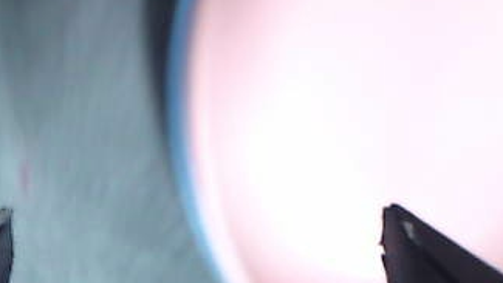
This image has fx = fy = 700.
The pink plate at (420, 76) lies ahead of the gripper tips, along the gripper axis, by 4.2 in.
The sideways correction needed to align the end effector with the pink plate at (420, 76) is 2.8 in to the right.
